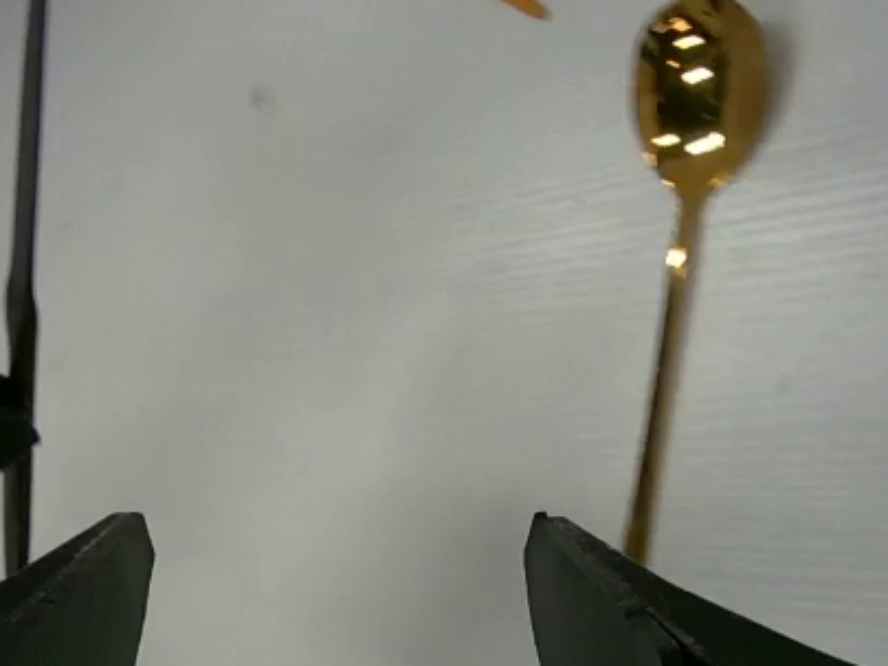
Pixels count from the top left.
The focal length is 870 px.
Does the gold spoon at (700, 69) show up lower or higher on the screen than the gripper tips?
The gold spoon at (700, 69) is higher in the 2D image.
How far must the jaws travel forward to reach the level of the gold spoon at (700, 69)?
15.0 cm ahead.
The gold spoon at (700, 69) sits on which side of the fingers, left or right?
That's right.
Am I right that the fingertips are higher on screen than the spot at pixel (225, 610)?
Yes.
